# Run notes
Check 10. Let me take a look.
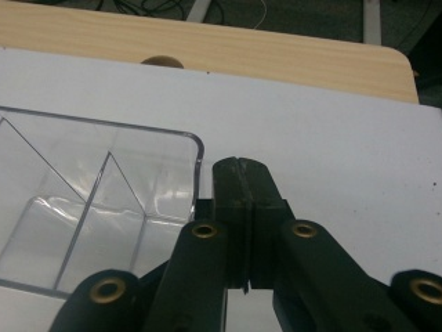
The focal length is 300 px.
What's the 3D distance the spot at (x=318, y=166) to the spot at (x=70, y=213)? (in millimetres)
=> 178 mm
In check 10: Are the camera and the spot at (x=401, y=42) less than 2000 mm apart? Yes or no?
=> Yes
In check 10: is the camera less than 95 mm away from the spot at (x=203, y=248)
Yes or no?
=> Yes
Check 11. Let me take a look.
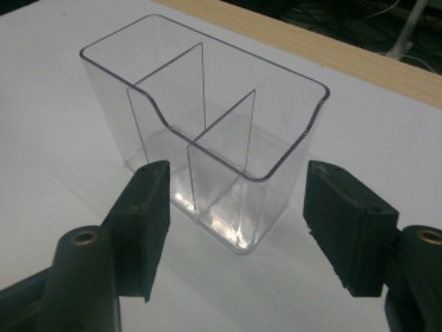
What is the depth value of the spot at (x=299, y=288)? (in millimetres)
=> 187 mm
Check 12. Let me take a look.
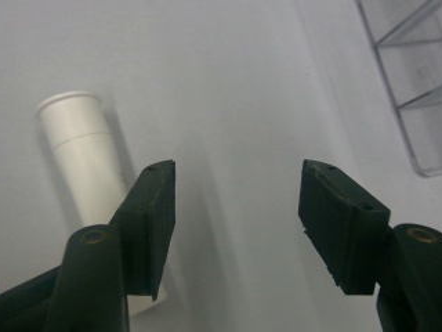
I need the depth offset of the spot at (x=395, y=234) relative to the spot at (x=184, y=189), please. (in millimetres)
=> -78 mm
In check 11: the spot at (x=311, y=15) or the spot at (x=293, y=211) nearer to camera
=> The spot at (x=293, y=211)
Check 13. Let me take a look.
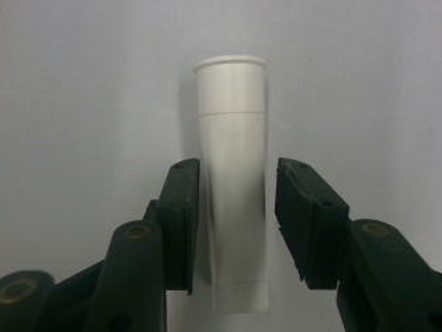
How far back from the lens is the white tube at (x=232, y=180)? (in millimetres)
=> 90 mm
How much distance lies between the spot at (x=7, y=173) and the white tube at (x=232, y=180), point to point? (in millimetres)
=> 96 mm
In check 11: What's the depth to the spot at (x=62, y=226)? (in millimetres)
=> 211 mm
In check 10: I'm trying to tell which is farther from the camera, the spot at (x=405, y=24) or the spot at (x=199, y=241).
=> The spot at (x=405, y=24)
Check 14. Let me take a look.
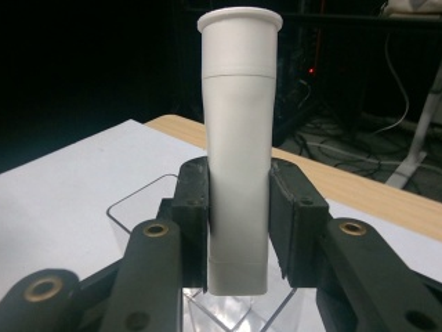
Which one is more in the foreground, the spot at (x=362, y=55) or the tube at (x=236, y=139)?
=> The tube at (x=236, y=139)
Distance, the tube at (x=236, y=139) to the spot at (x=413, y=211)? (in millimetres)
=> 373 mm
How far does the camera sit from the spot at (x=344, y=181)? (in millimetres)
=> 423 mm
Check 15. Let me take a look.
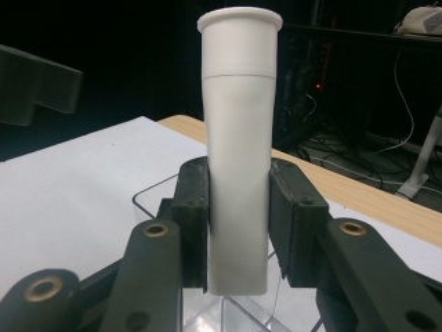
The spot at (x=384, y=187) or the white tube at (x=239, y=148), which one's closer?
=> The white tube at (x=239, y=148)
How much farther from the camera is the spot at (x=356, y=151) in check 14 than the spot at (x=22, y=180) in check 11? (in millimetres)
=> 1429 mm
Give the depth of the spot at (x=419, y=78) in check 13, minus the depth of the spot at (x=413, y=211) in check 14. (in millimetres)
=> -238 mm
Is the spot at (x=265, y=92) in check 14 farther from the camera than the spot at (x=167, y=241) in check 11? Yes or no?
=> No
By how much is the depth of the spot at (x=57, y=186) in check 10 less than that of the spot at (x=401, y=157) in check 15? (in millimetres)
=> 1561 mm
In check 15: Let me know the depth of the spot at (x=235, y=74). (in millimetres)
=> 76 mm
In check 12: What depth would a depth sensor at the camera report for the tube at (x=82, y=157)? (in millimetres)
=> 116 mm
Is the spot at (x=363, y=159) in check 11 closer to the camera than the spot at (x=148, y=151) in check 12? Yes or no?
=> No
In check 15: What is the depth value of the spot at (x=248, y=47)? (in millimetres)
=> 75 mm
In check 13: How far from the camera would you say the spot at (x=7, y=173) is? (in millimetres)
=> 119 mm
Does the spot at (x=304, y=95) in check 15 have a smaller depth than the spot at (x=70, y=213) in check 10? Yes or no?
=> No
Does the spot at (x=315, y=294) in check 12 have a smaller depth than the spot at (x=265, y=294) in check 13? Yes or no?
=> No
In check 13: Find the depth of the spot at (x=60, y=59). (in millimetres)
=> 119 mm
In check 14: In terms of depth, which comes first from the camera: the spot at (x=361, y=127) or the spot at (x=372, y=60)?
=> The spot at (x=372, y=60)
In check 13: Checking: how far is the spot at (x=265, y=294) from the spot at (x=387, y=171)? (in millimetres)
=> 78 mm
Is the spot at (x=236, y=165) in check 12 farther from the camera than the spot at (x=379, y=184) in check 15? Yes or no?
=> No
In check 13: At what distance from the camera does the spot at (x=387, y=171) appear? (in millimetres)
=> 131 mm
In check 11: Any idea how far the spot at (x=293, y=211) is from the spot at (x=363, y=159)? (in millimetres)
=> 81 mm
